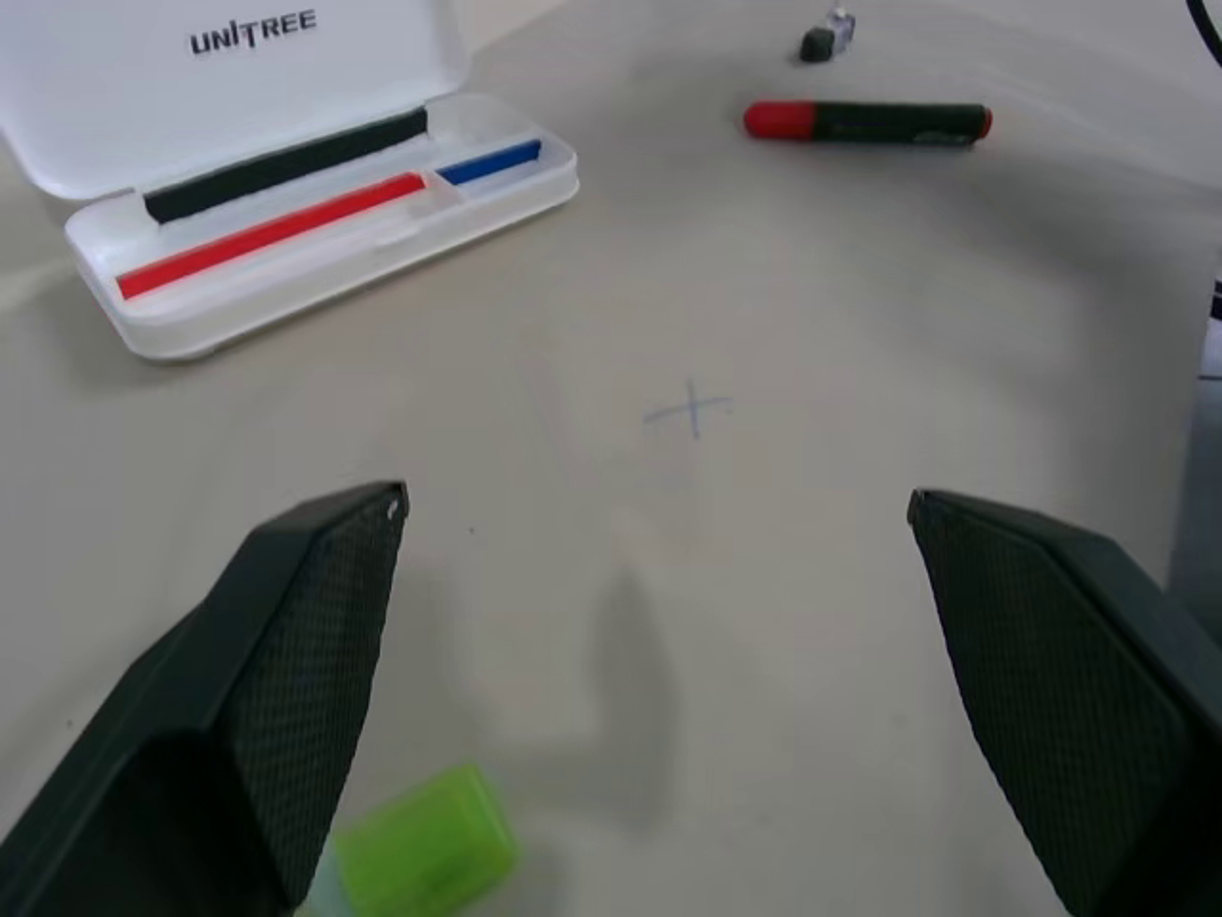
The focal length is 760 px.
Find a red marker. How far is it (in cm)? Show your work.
Pixel: (829, 123)
Edge pixels: (745, 120), (989, 126)
Size in pixels = √((989 − 745)² + (126 − 120)²) = 244 px
Actual size ≈ 12.5 cm
Distance = focal length × actual size / size in pixels = 760 × 12.5 / 244 = 38.9 cm
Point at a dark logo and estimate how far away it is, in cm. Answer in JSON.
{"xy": [239, 33], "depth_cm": 29.8}
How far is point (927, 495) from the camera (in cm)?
10.1
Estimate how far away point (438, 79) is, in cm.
36.5
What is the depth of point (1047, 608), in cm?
7.3
